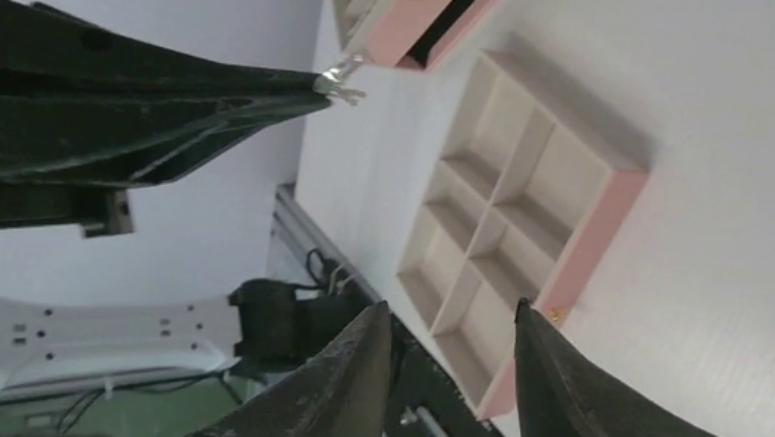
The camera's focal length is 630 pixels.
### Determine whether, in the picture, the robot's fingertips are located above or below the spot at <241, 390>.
The robot's fingertips appear above the spot at <241, 390> in the picture.

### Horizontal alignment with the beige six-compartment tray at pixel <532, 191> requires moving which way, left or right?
With the gripper as reference, the beige six-compartment tray at pixel <532, 191> sits to the right.

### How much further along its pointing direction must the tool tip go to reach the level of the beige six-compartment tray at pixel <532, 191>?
In the gripper's forward direction, the gap from the tips to the beige six-compartment tray at pixel <532, 191> measures 23.4 cm.

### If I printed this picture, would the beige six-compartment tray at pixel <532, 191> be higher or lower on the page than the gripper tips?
The beige six-compartment tray at pixel <532, 191> is higher in the picture.

